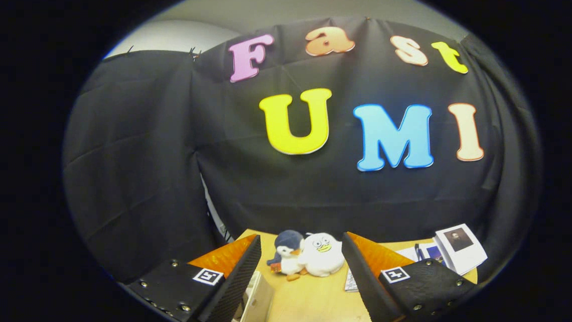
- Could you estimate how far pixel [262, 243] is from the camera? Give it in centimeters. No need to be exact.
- ~71 centimeters.
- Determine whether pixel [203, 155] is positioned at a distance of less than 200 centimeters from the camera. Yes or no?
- Yes.
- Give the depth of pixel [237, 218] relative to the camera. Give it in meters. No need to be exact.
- ~0.96 meters.
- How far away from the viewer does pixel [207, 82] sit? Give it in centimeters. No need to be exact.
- ~88 centimeters.
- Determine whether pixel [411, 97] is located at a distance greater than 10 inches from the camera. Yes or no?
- Yes.
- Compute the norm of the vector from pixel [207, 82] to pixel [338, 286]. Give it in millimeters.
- ~1376 millimeters.
